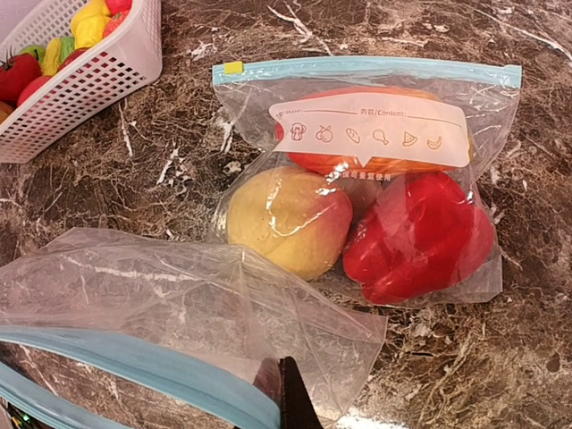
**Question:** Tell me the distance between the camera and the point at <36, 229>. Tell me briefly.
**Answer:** About 321 mm.

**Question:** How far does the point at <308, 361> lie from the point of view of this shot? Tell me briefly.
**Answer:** Approximately 211 mm.

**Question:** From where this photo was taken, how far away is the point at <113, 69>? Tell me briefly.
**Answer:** It's about 253 mm away.

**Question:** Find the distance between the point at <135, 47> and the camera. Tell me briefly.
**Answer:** The camera is 242 mm from the point at <135, 47>.

